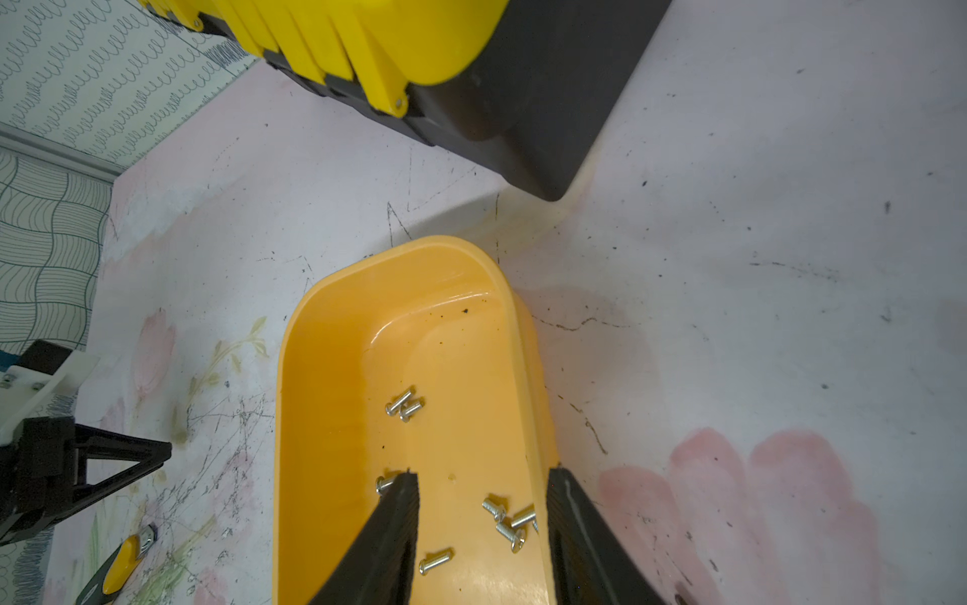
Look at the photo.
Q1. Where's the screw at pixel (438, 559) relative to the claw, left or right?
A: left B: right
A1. A

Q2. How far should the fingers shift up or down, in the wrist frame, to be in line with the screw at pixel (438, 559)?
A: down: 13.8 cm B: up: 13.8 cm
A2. A

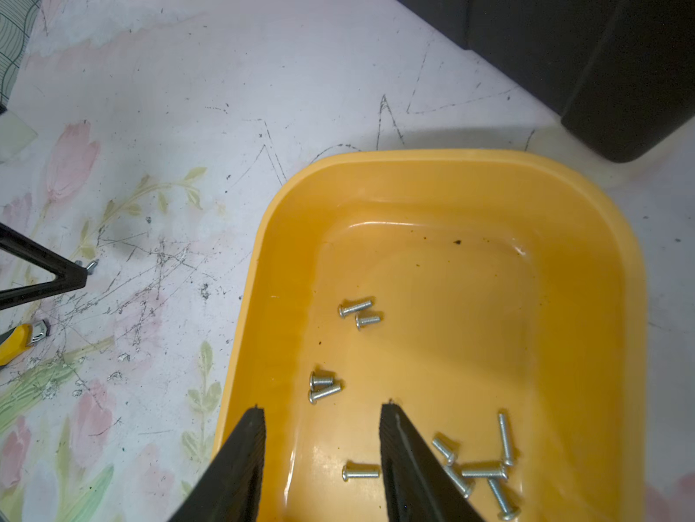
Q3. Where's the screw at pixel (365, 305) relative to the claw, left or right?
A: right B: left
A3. A

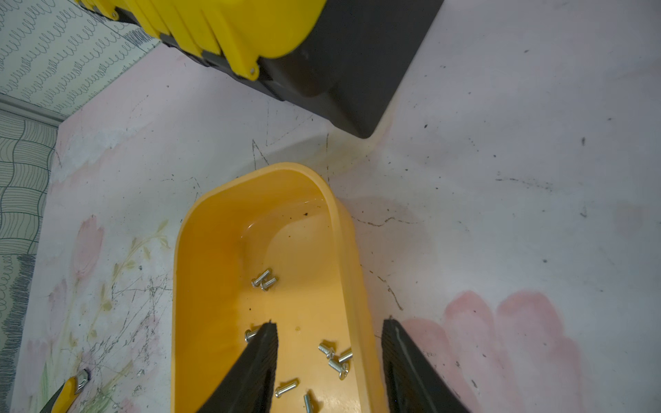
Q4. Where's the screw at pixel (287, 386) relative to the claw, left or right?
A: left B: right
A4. A

